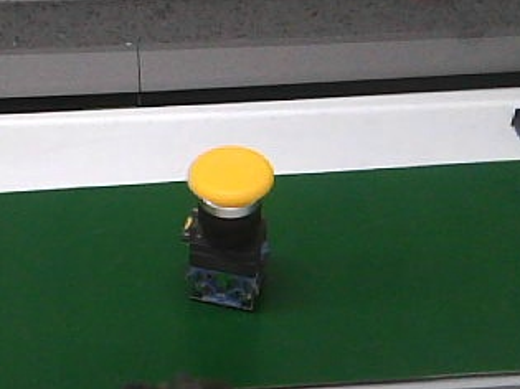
- the yellow button located at <228, 175> width (real): 3.7 centimeters
